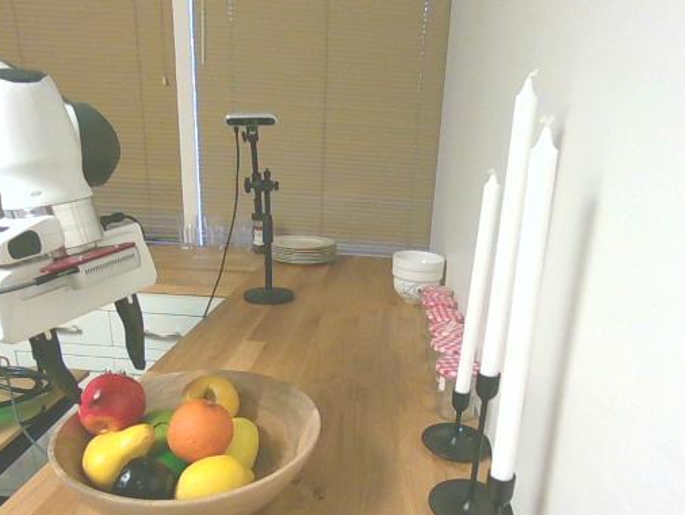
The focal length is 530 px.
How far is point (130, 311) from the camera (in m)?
0.655
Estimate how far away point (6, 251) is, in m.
0.505
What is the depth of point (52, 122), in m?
0.519
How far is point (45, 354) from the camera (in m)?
0.575
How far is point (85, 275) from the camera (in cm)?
59.2
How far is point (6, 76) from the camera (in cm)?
49.6
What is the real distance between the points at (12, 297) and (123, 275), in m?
0.128
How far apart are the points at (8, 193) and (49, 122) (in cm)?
8.1
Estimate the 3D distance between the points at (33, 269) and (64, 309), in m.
0.059
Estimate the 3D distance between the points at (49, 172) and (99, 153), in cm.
12.1
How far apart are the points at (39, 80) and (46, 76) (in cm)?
2.0
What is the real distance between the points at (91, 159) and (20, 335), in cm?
22.8
